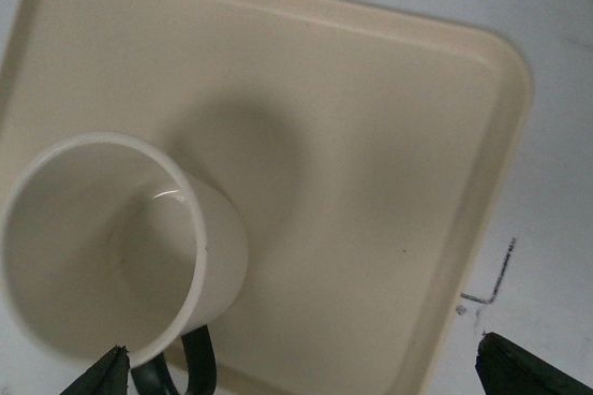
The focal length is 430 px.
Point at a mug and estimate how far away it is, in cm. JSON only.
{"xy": [122, 250], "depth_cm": 26.2}
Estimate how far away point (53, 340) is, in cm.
18.2
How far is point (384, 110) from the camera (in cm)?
22.8
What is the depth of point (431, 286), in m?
0.220
